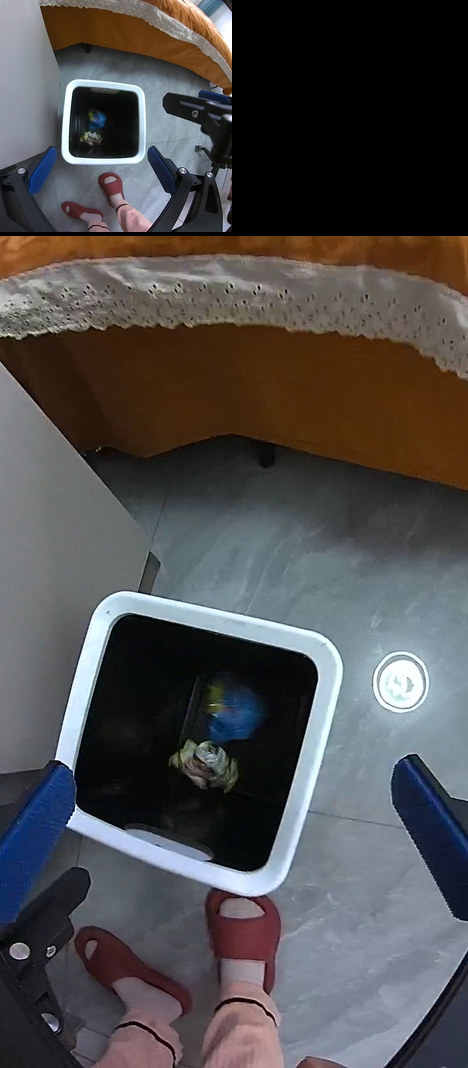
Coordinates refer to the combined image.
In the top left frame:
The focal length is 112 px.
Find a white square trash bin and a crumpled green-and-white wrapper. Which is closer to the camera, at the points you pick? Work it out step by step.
White square trash bin: pixel (66, 123), depth ≈ 25.5 cm
Crumpled green-and-white wrapper: pixel (90, 137), depth ≈ 47.0 cm
Depths: 25.5 < 47.0
Closer to the camera: white square trash bin
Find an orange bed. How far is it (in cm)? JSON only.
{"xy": [155, 32], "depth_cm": 33.5}
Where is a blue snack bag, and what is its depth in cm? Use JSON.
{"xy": [97, 120], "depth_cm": 45.6}
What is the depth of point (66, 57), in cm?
60.0
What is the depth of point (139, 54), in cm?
67.2
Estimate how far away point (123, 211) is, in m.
0.343
